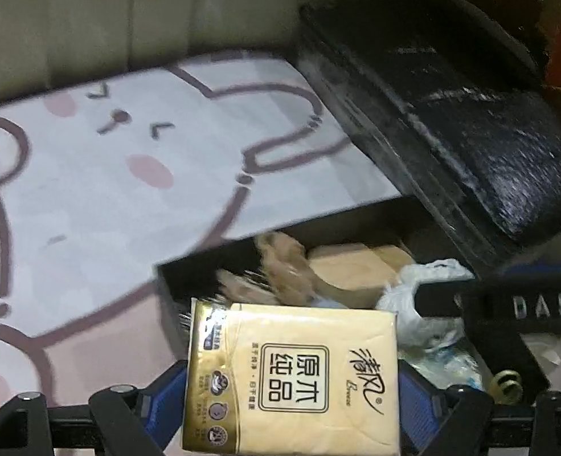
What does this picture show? A gripper holds a pale gold pack of tissues with Chinese writing above a dark open box of crumpled odds and ends.
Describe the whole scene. A gripper with dark jaws and blue pads holds a gold and cream tissue pack in front of an open black box containing crumpled brown and white material. Behind it is a white surface printed with a cartoon character with closed eyes and pink cheeks. A shiny black object, which looks like leather, lies at the upper right.
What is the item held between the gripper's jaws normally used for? Wiping hands, face or surfaces
Does the gold tissue pack at (293,381) fall at a range of less than 20 centimetres from the camera? True or false? true
Is point (243,447) less than 7.1 centimetres out from the lens? True or false? false
Are the camera and point (359,147) more than 80 centimetres apart? True or false? false
